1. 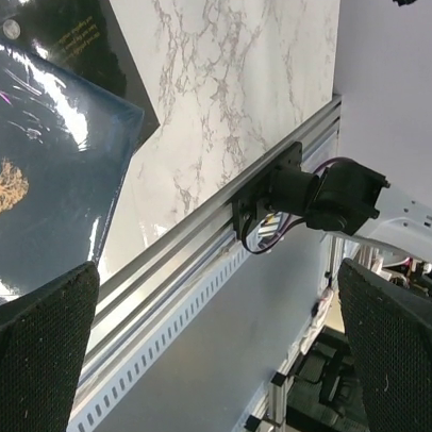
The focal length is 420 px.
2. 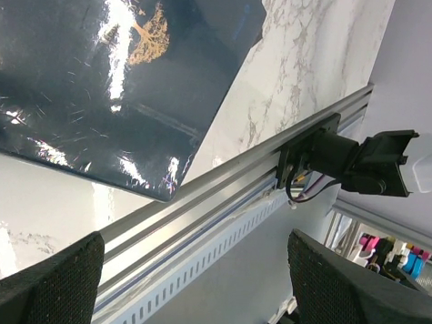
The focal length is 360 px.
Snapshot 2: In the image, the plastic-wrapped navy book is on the left.
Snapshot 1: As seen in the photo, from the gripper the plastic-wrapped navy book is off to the left.
